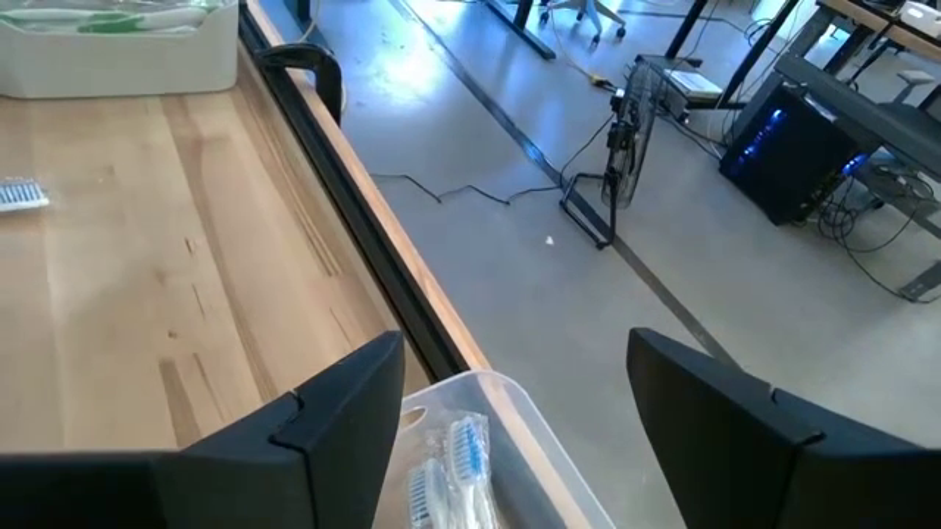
Q1. Give me the range from the camera to the toothbrush at x=468, y=465.
A1. 0.217 metres.

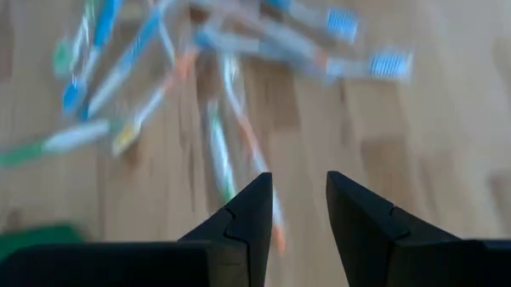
Q2. Give me the range from the camera to the blue-bristled toothbrush at x=74, y=92.
A2. 0.248 metres.

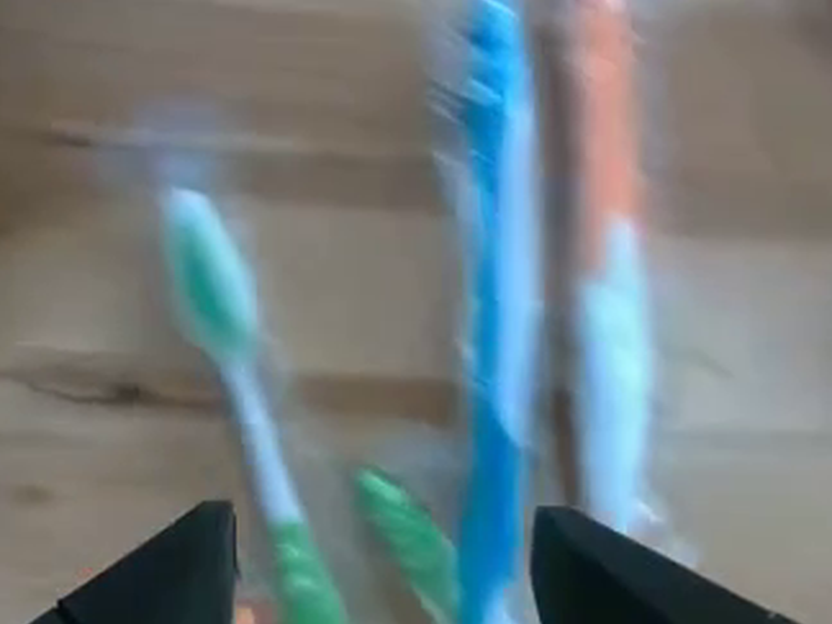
Q3. Give me the range from the camera to the green-bristled toothbrush at x=404, y=522.
A3. 0.164 metres.

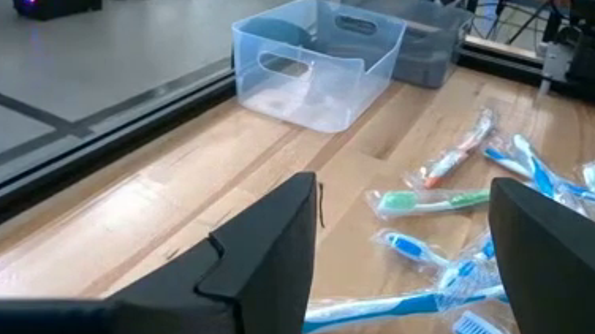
Q4. Give me the range from the camera to the blue-and-white toothbrush at x=355, y=312.
A4. 0.293 metres.

